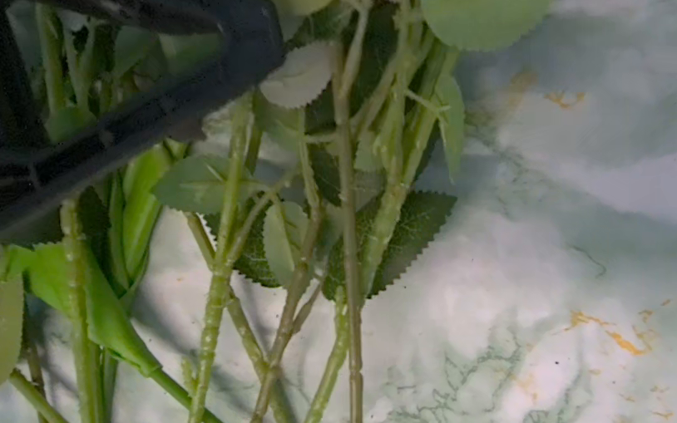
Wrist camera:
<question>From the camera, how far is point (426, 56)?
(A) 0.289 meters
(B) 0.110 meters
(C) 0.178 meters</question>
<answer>(C)</answer>
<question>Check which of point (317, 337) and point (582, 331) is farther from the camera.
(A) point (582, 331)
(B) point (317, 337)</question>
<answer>(B)</answer>
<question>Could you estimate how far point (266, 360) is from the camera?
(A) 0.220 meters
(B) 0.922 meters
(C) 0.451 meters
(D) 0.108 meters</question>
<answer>(A)</answer>
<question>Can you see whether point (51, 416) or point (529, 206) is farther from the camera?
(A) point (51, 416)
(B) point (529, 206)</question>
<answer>(A)</answer>
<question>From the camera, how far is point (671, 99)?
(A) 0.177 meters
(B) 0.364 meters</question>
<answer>(A)</answer>
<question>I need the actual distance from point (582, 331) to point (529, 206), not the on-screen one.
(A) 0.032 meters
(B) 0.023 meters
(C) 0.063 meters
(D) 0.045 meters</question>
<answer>(D)</answer>
